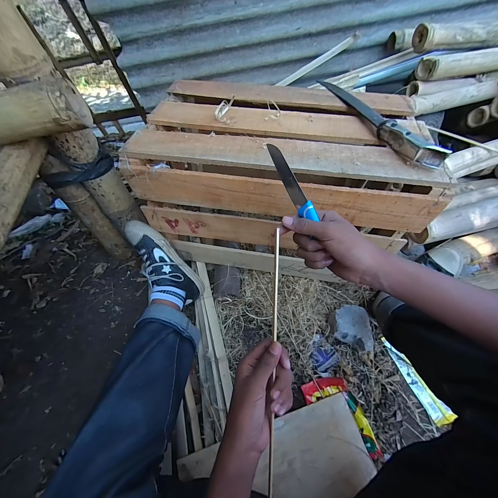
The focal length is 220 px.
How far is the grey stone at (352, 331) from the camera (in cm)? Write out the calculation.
Edges: (358, 305), (358, 351)
True span ≈ 12.5 cm
Span in the image = 351 - 305 = 46 px
Depth = focal length · true span / span in the image = 220 · 12.5 / 46 = 59.8 cm
